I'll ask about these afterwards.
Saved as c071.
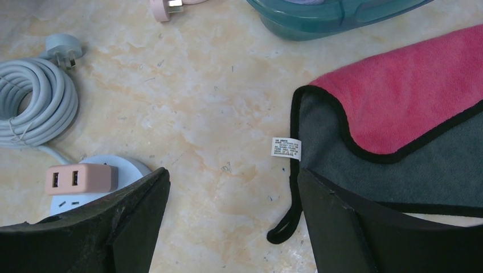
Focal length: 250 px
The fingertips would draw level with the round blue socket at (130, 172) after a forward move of 55mm.
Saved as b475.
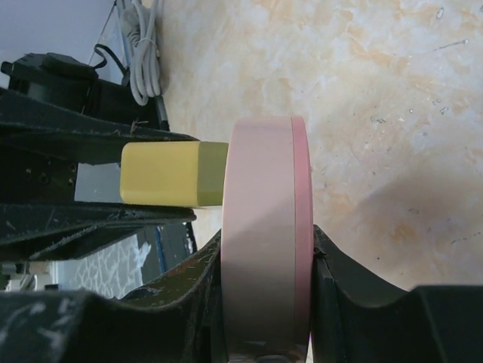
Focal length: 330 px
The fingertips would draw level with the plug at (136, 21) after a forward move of 390mm.
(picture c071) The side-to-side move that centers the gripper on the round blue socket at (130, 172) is 109mm left.
